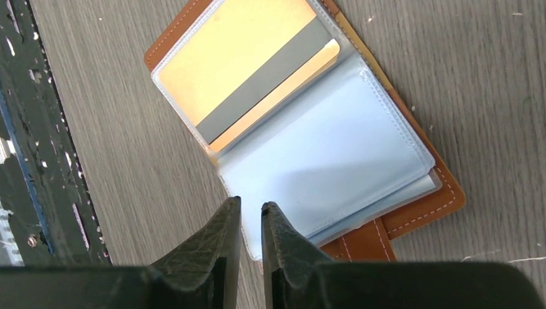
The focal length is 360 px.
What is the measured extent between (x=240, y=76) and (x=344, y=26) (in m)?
0.054

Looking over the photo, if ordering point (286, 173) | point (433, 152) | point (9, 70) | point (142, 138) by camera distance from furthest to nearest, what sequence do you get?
point (9, 70) → point (142, 138) → point (286, 173) → point (433, 152)

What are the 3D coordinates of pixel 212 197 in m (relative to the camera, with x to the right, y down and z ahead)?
(-0.038, 0.027, 0.218)

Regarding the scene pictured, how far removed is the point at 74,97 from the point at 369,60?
198 mm

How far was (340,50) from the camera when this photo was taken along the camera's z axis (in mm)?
161

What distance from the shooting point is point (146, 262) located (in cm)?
25.2

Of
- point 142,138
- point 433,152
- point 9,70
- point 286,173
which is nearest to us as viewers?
point 433,152

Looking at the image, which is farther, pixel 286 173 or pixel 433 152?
pixel 286 173

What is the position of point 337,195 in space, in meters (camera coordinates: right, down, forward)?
(0.030, 0.019, 0.166)

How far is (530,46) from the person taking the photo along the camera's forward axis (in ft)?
0.476

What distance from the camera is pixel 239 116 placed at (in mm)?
183

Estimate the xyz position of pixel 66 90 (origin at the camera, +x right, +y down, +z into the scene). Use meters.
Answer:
(-0.145, -0.045, 0.242)

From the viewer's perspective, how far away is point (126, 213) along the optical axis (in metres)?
0.248

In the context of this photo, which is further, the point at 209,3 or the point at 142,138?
the point at 142,138

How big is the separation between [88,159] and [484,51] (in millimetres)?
246

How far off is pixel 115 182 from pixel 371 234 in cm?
17.7

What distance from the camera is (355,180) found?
0.532ft

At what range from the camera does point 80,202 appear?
262 millimetres

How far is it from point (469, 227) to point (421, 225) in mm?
28

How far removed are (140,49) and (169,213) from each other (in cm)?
10.5

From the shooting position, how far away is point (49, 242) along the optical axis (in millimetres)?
283

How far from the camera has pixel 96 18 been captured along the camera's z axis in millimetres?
218

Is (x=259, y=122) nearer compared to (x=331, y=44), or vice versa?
(x=331, y=44)
